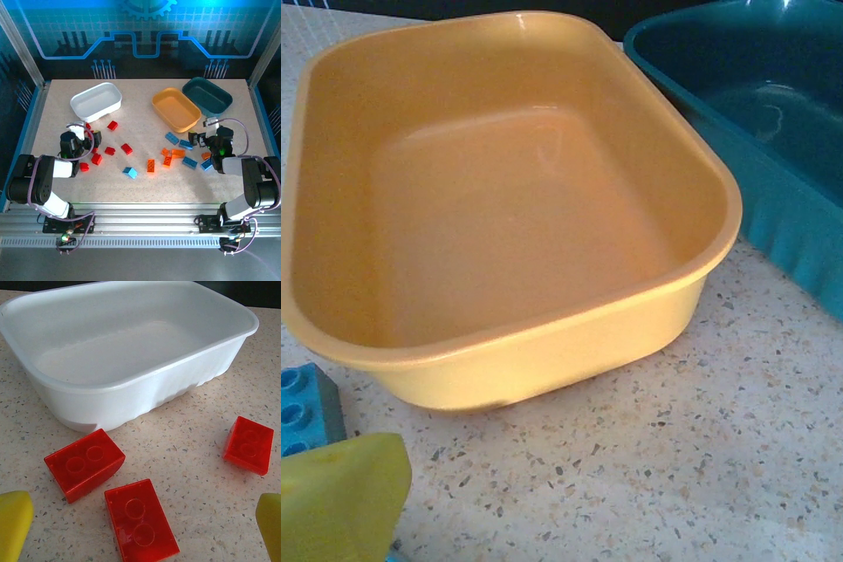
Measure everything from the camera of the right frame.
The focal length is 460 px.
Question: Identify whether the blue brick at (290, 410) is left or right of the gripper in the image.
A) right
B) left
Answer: B)

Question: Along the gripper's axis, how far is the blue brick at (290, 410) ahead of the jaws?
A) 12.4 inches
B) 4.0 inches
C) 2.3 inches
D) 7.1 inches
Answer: C)

